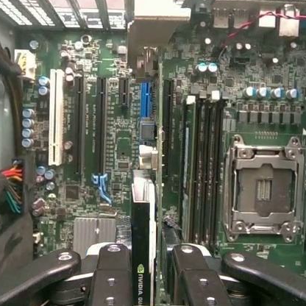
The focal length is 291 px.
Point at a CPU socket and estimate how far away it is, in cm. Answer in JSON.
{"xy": [262, 187], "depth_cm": 27.4}
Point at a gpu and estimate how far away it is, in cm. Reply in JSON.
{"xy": [144, 243], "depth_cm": 12.6}
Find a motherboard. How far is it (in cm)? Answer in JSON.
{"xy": [95, 148], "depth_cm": 27.1}
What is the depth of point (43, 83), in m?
0.26
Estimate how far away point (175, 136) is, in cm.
27.2
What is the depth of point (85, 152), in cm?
27.2
